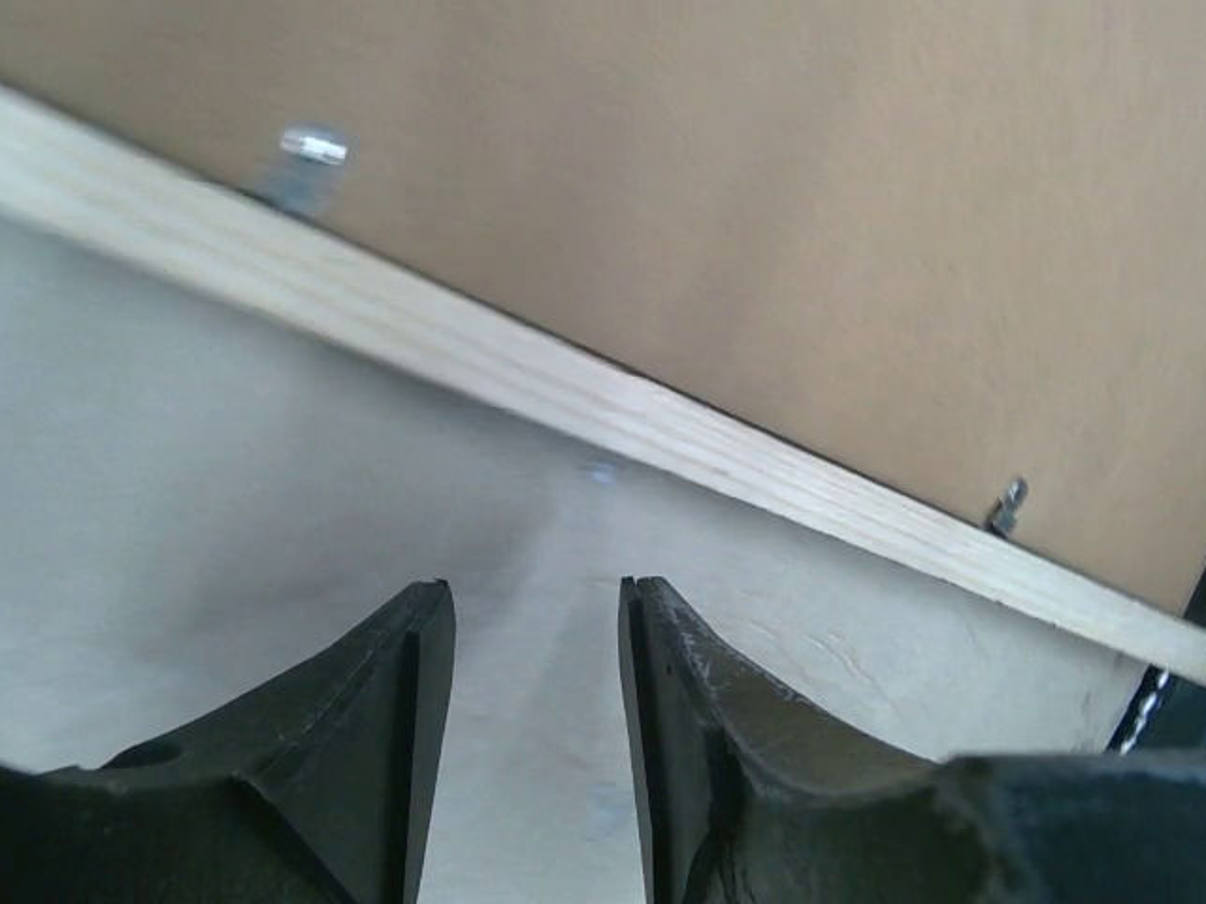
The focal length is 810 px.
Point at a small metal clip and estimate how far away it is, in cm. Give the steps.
Location: (1001, 522)
Opposite edges: (995, 534), (1022, 478)
Size in pixels = √((1022 - 995)² + (534 - 478)²) = 62 px
Actual size ≈ 1.7 cm
Distance = focal length · actual size / size in pixels = 810 · 1.7 / 62 = 22.2 cm
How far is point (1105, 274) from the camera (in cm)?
21.8
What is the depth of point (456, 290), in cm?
15.1
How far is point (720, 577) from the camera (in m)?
0.191
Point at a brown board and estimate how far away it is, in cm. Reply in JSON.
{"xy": [956, 230], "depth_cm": 19.5}
